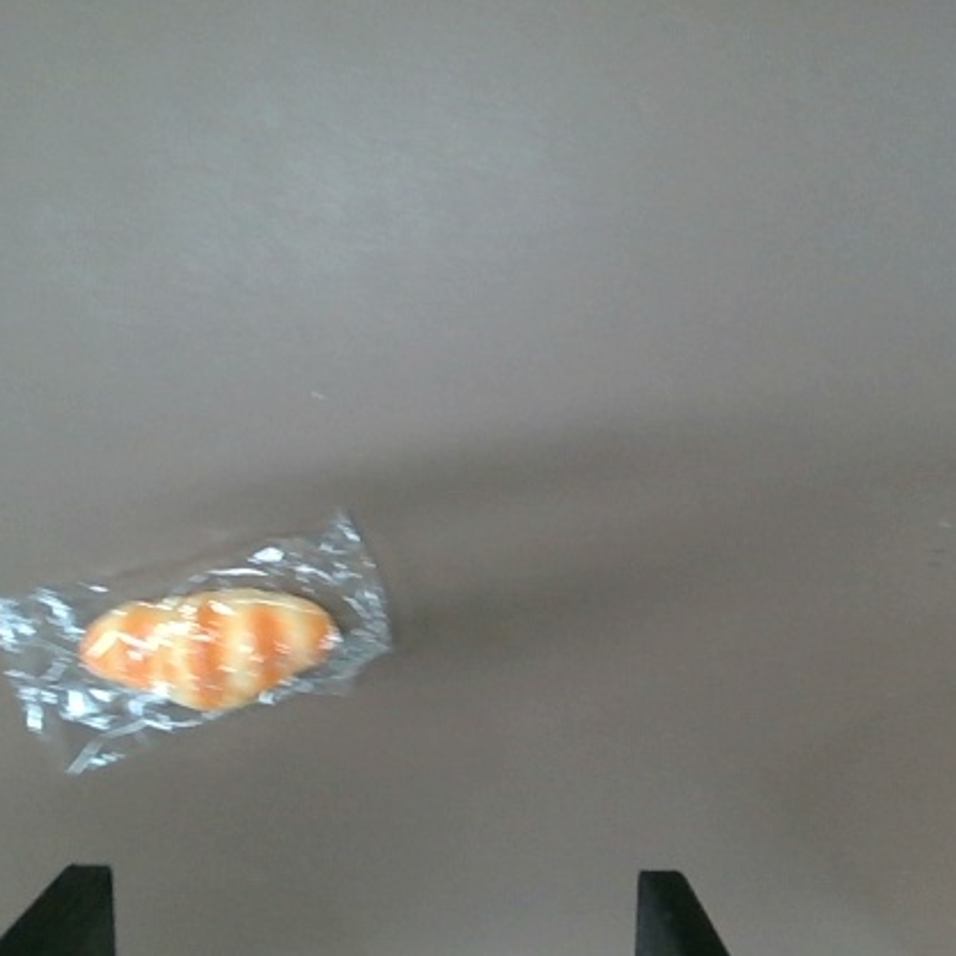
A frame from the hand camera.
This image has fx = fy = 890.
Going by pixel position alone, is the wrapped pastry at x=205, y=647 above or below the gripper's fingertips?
Above
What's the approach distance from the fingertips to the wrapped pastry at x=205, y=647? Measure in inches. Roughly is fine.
11 in
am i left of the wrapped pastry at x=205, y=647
No
